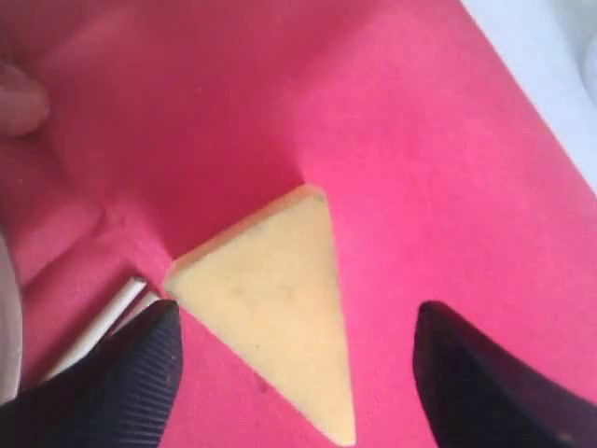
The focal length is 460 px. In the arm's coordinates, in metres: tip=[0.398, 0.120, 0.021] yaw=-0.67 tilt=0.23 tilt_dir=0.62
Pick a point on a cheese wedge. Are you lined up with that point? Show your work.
Cheese wedge: at (281, 318)
Where the gripper would land: (301, 327)
Gap right in the picture ≈ -0.005 m
Gap up in the picture ≈ 0.002 m
Picture right, in the arm's axes = (cos(yaw), sin(yaw)) = (cos(-0.67), sin(-0.67)) = (0.784, -0.621)
Picture up, in the arm's axes = (-sin(yaw), cos(yaw)) = (0.621, 0.784)
Move = gap right × picture right + gap up × picture up = -0.005 × (0.784, -0.621) + 0.002 × (0.621, 0.784) = (-0.003, 0.005) m
New position = tip + move = (0.398, 0.120) + (-0.003, 0.005) = (0.395, 0.125) m
Length of the move = √((-0.003)² + 0.005²) = 0.006 m
Lined up (within 0.02 m)? 0.006 < 0.02, so yes
